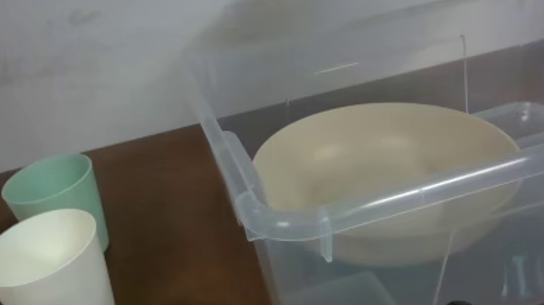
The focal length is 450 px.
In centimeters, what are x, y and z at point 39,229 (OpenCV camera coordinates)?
(-16.4, 5.4, 30.3)

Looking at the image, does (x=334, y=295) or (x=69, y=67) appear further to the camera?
(x=69, y=67)

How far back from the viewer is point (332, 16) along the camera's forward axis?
24.50 inches

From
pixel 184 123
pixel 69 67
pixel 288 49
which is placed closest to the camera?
pixel 288 49

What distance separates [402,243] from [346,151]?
0.726 feet

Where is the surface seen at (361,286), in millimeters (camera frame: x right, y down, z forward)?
(45, 67, 230)

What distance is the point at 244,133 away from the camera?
0.45m

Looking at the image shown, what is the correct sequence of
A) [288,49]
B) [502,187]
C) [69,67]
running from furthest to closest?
[69,67] > [288,49] > [502,187]

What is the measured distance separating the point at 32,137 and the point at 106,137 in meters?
0.09

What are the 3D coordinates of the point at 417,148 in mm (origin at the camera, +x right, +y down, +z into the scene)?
(130, -3, 422)

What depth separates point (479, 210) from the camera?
22.5 cm

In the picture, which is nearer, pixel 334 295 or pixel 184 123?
pixel 334 295

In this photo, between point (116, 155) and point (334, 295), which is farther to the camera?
point (116, 155)

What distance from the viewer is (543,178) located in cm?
22.7

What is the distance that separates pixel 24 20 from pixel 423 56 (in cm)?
44.3

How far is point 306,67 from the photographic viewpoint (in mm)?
437

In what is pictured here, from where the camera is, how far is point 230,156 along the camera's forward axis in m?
0.23

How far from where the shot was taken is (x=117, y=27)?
0.54m

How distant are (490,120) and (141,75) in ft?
1.35

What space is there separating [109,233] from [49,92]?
231 millimetres

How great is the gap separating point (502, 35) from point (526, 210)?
309 mm

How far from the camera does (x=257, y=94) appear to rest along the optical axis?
0.43m

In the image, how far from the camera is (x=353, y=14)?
0.63 m
